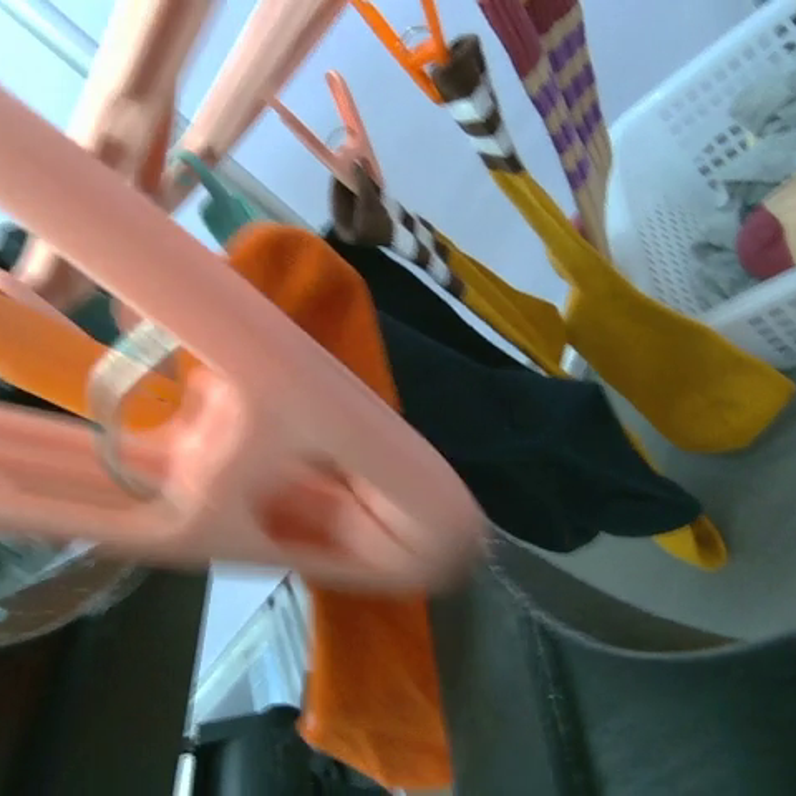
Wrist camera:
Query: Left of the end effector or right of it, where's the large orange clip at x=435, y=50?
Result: right
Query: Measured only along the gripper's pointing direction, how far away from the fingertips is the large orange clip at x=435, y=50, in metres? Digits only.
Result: 0.221
